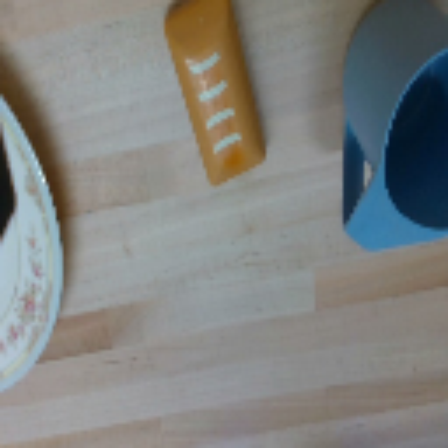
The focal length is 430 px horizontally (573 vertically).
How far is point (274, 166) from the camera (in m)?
0.339
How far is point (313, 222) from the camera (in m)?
0.357
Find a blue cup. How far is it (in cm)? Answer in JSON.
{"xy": [400, 131], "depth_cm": 31.9}
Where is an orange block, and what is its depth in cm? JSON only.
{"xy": [218, 96], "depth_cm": 29.4}
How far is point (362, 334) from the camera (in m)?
0.397
